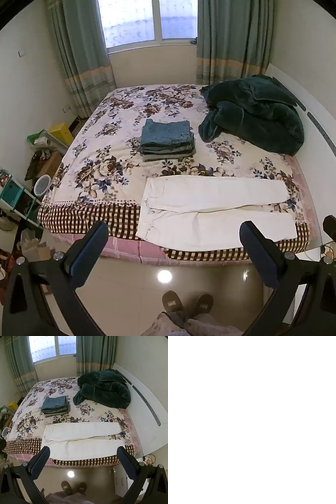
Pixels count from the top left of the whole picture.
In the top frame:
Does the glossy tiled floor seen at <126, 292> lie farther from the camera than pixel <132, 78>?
no

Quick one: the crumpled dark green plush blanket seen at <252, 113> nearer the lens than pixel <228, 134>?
yes

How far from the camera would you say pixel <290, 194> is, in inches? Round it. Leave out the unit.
30

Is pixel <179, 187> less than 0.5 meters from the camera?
no

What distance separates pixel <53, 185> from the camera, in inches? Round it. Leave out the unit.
38

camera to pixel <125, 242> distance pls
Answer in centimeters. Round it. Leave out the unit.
69

